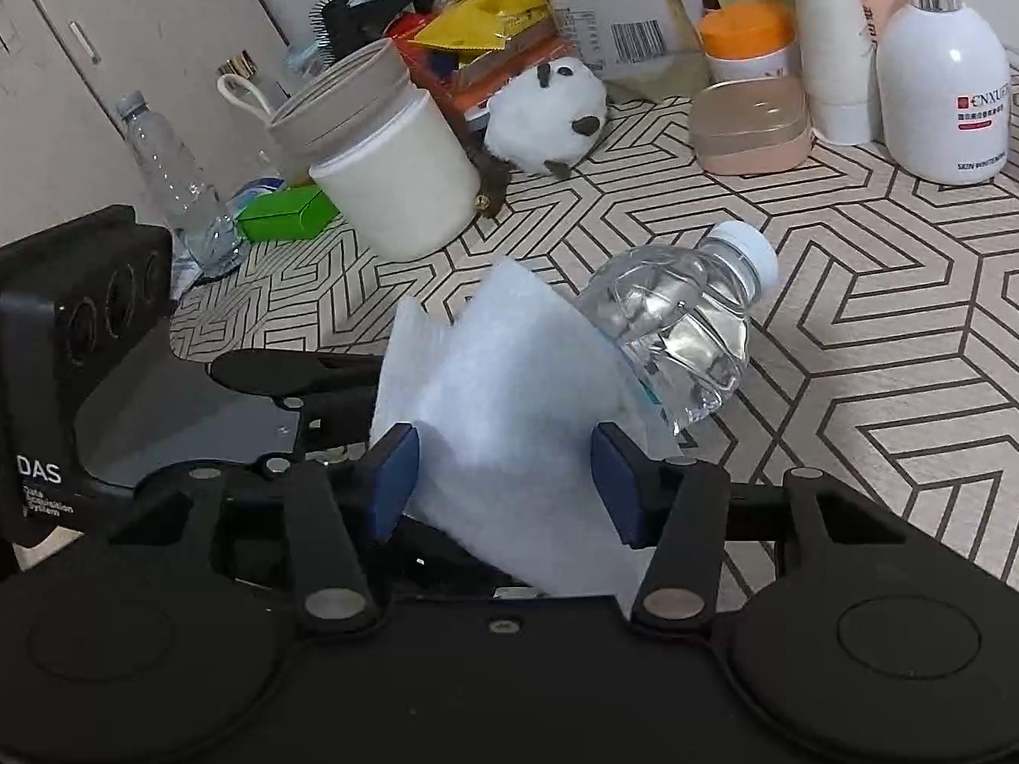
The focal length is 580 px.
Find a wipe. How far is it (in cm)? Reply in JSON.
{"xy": [504, 393], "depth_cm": 14.3}
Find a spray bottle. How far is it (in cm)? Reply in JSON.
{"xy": [944, 74], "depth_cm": 18.1}
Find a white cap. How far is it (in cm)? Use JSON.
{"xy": [743, 237], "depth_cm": 18.9}
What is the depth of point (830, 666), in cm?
4.0
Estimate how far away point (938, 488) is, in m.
0.138
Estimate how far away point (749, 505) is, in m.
0.087
